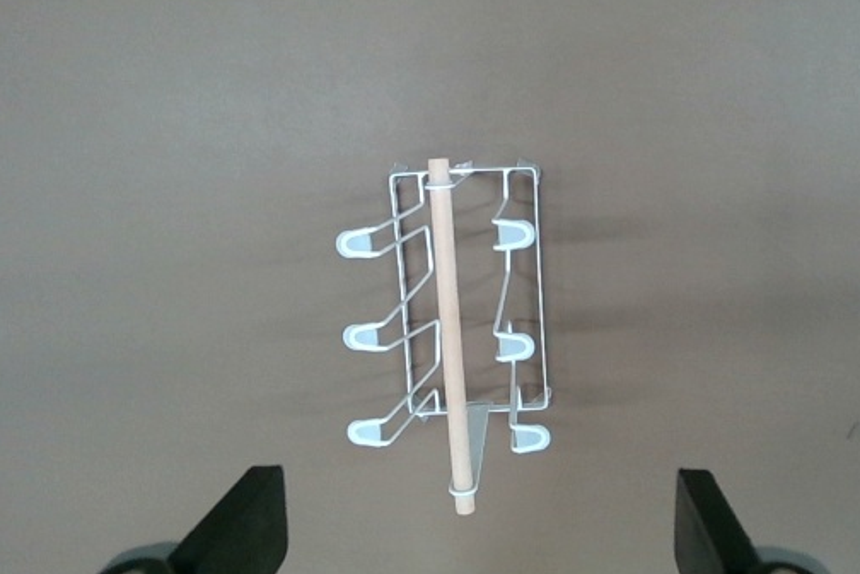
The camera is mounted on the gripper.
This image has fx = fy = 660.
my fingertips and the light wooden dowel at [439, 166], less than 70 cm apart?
yes
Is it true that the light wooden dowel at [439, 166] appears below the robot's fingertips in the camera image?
no
